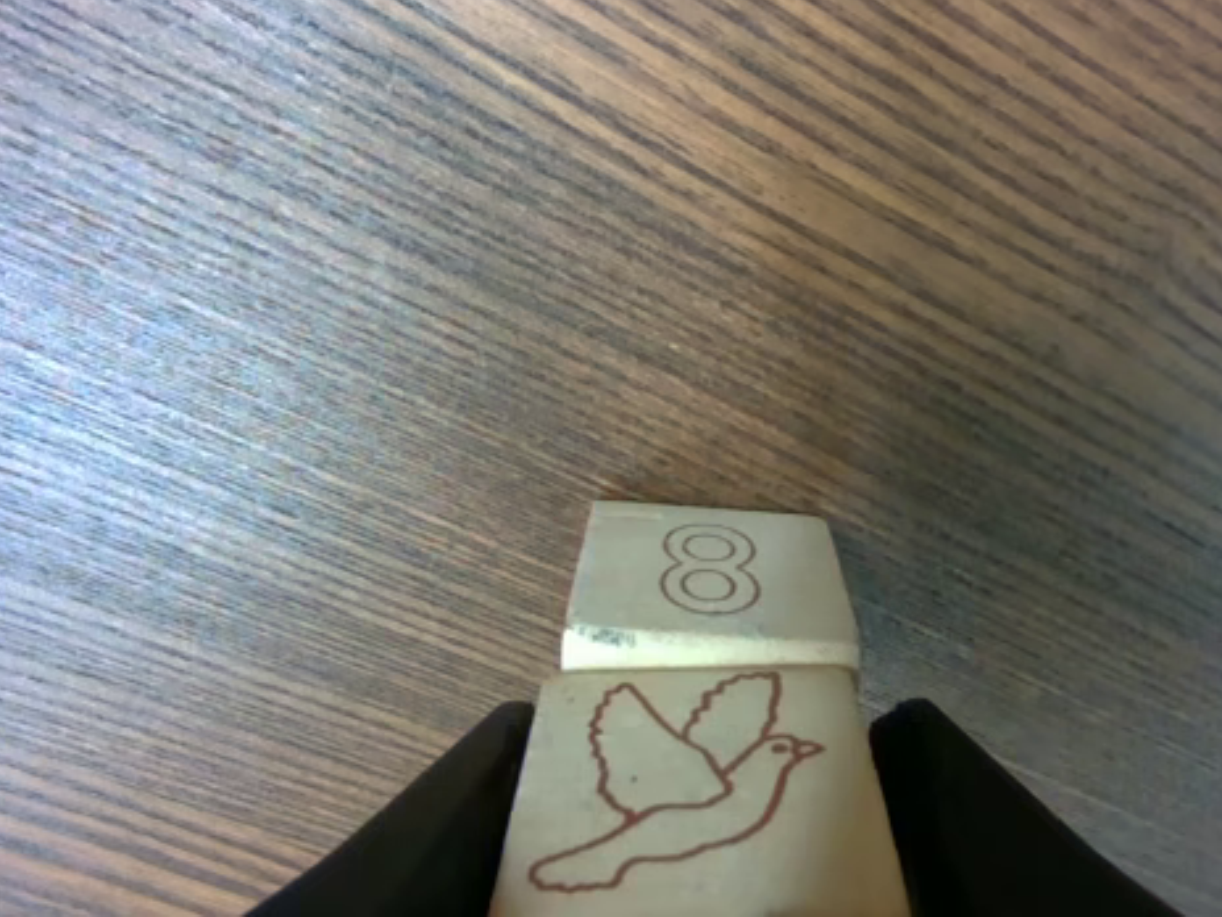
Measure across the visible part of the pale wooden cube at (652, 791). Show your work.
Physical size ≈ 3.0 cm
Endpoints: (517, 791), (878, 791)
Size in pixels = 878 - 517 = 361 px
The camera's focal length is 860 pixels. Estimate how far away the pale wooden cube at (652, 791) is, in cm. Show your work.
Distance from the camera = focal length · physical size / size in pixels = 860 · 3.0 / 361 = 7.1 cm
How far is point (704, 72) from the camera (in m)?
0.09
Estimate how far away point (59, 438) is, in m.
0.11
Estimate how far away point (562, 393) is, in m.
0.11
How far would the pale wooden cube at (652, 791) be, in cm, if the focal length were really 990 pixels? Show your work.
Distance from the camera = focal length · physical size / size in pixels = 990 · 3.0 / 361 = 8.2 cm
